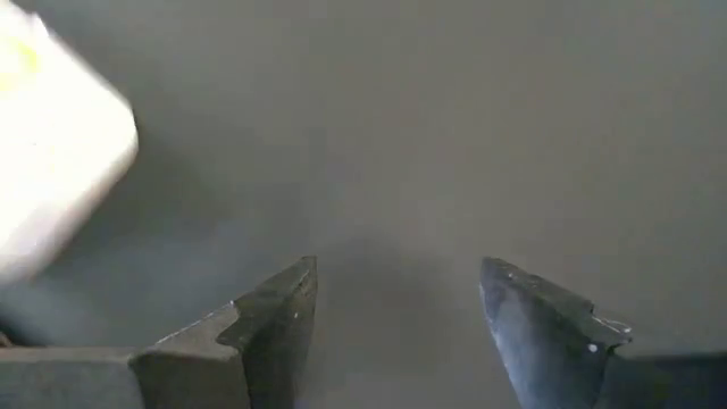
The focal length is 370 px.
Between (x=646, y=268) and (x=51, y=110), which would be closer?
(x=51, y=110)

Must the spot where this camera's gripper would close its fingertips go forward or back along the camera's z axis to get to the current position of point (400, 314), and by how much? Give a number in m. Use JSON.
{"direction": "forward", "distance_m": 0.132}

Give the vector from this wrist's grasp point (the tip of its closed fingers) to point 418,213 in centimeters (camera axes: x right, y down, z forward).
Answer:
(2.5, -1.6, 13.9)

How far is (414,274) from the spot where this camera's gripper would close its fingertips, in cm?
13.8

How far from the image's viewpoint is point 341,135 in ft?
0.822

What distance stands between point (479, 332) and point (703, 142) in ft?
0.707

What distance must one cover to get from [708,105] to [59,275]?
1.526 feet

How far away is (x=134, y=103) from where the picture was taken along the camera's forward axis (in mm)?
246

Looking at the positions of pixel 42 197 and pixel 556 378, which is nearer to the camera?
pixel 556 378

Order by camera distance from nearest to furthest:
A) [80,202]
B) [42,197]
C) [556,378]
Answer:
[556,378]
[42,197]
[80,202]

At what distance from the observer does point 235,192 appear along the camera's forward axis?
0.799 ft

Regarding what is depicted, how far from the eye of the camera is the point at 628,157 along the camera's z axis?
260 millimetres

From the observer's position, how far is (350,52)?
257mm

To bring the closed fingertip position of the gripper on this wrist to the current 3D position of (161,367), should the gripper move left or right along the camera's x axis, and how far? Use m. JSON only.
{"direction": "left", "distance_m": 0.033}

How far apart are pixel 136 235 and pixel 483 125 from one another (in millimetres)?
244

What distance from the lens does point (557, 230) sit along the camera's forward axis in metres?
0.252

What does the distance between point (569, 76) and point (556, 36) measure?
3.1cm

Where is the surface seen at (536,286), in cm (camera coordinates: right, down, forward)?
(3.8, 1.8, 8.2)

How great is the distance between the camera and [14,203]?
0.187 m

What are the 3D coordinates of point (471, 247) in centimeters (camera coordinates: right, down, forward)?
(7.1, 2.6, 24.8)

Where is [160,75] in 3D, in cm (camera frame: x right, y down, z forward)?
(-14.0, -9.0, 24.9)

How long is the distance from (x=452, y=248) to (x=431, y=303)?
40 mm

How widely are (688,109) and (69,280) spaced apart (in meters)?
0.444

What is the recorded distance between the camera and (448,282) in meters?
0.245

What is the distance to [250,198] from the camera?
0.244 metres

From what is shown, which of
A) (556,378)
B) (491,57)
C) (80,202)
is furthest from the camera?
(491,57)

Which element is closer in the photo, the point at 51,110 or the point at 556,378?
the point at 556,378
